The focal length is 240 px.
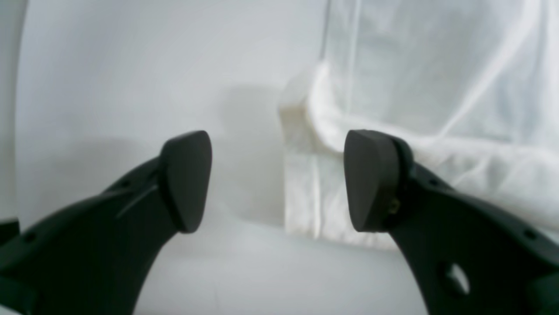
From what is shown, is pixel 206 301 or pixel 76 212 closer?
pixel 76 212

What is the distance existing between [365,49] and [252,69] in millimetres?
82

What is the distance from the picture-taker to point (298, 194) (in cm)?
17.4

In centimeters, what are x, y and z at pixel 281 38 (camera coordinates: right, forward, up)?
(-0.2, 17.3, 8.8)

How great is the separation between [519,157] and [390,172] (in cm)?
13.1

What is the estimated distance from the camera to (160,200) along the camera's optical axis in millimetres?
78

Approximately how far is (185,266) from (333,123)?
162 mm

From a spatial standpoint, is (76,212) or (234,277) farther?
(234,277)

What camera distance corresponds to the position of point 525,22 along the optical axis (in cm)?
14.8

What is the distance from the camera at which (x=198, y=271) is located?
0.627 ft

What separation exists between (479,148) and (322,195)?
103 mm

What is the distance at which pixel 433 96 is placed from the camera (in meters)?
0.158

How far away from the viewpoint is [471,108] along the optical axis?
0.504 feet

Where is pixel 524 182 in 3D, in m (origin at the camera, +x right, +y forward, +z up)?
(0.149, 0.145, -0.014)

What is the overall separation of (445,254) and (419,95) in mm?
126

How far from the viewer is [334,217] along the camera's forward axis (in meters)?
0.168

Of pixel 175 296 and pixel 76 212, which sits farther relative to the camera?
pixel 175 296

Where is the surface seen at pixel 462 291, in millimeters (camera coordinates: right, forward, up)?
(46, 60, -34)

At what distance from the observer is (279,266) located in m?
0.180

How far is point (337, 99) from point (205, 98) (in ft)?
0.329

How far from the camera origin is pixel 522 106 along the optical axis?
14.8cm
